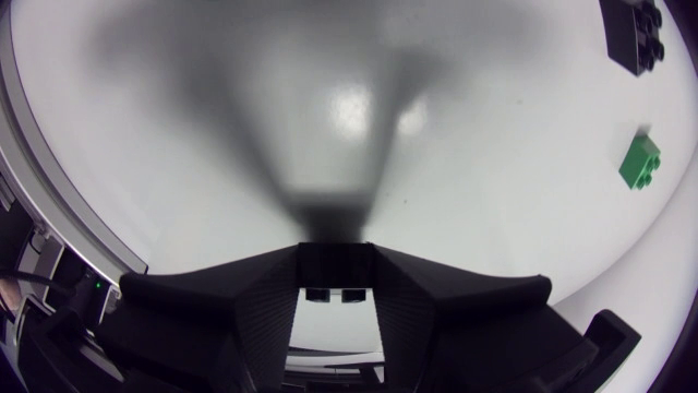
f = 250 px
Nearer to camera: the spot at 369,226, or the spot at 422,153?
the spot at 422,153
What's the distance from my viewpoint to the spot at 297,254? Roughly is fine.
4 inches
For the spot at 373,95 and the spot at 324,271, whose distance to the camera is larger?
the spot at 324,271
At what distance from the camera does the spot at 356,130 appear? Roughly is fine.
3 inches
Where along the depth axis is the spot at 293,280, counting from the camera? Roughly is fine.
4 inches
